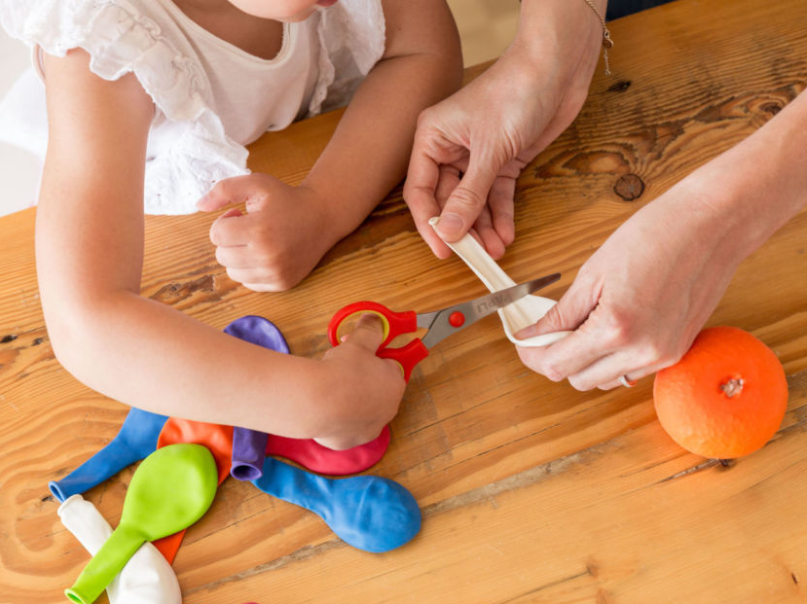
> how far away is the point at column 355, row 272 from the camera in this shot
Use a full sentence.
The depth of the point at column 355, row 272 is 58.9 cm.
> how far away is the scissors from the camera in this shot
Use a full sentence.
The depth of the scissors is 54.1 cm.
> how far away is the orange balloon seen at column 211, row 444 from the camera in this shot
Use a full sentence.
The depth of the orange balloon seen at column 211, row 444 is 53.6 cm.
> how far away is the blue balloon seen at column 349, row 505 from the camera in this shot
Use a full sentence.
The depth of the blue balloon seen at column 349, row 505 is 50.9 cm.
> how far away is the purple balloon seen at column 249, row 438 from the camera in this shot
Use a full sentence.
The depth of the purple balloon seen at column 249, row 438 is 51.8 cm.
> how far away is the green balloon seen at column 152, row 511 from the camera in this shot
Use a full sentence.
The depth of the green balloon seen at column 152, row 511 is 51.7 cm.
